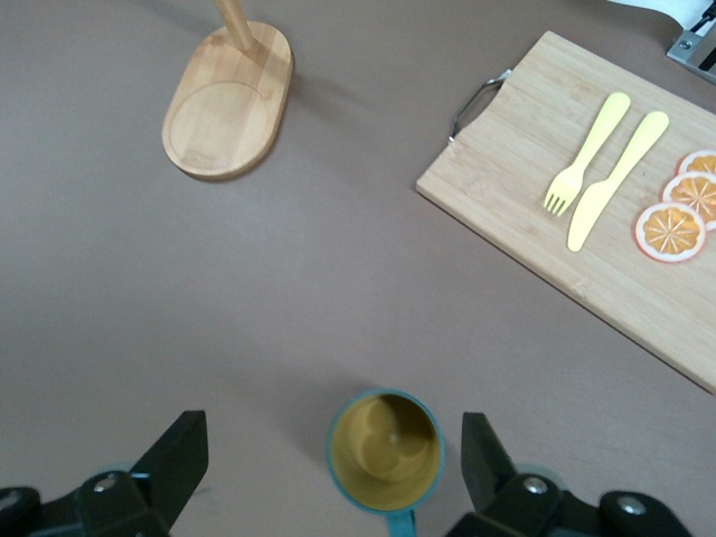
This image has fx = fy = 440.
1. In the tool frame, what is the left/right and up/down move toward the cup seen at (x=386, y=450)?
right: 3.2 cm and down: 11.0 cm
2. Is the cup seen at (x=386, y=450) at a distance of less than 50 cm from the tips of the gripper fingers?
yep
